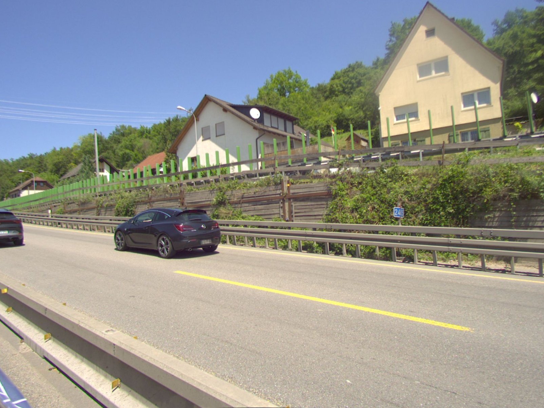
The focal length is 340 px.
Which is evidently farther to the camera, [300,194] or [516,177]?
[300,194]

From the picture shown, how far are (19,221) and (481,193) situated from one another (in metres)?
14.7

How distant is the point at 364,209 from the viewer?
10483 mm

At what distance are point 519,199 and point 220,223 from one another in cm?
737

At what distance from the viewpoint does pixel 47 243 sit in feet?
47.3

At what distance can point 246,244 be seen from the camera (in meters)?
9.24

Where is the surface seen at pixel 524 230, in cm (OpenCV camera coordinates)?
(530, 55, 731)

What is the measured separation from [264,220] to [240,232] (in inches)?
162

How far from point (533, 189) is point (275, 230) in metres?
7.75

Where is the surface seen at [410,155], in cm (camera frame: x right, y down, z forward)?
(481, -162, 1192)

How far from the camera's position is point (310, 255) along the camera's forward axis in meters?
10.2

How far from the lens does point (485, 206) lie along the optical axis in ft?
29.4

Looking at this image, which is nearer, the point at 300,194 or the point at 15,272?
the point at 15,272

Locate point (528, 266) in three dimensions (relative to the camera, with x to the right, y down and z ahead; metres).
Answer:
(5.95, 1.41, 8.09)

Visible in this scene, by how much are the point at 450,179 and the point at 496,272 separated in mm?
2946

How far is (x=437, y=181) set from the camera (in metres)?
9.68

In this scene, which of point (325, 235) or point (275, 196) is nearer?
point (325, 235)

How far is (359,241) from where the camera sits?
9412 mm

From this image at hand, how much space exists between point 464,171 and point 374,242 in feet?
10.0

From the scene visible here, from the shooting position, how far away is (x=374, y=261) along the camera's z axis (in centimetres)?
902

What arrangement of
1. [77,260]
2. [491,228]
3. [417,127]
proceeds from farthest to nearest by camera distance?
[417,127]
[77,260]
[491,228]

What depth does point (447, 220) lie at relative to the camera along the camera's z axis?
9455 mm

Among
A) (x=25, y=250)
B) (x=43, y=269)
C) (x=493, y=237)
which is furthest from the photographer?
(x=25, y=250)
